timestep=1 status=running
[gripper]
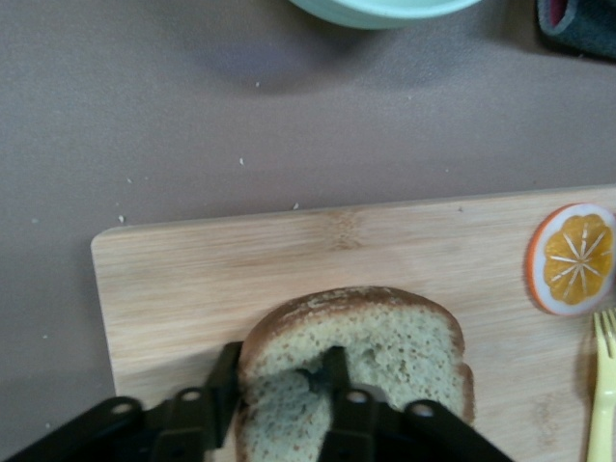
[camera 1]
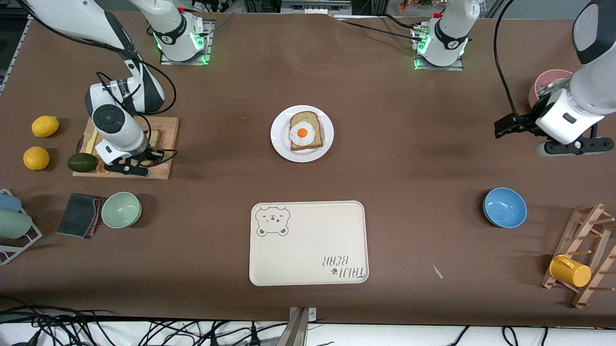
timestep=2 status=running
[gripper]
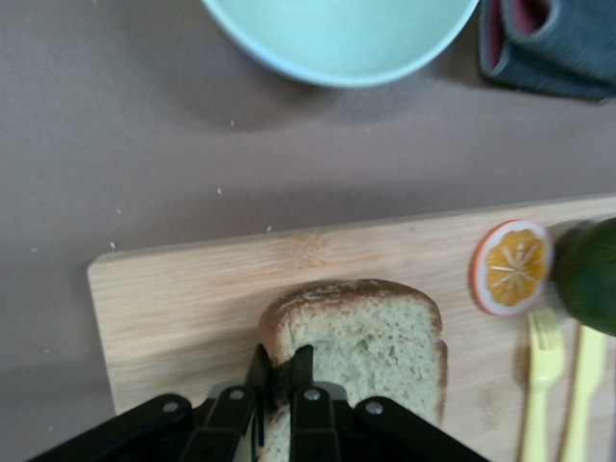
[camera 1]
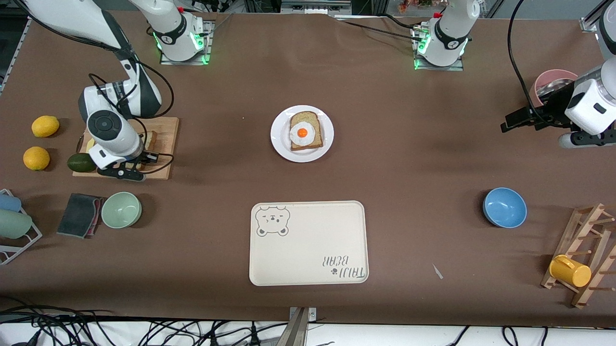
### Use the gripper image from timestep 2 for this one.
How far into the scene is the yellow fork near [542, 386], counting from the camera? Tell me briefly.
Maybe 23.9 cm.

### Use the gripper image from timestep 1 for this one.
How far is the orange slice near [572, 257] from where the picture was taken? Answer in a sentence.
The camera is 18.6 cm from the orange slice near [572, 257].

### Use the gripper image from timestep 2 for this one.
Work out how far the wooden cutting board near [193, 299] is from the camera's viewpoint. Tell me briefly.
About 17.3 cm from the camera.

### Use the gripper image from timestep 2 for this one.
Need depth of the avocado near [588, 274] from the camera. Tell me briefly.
Roughly 19.3 cm from the viewpoint.

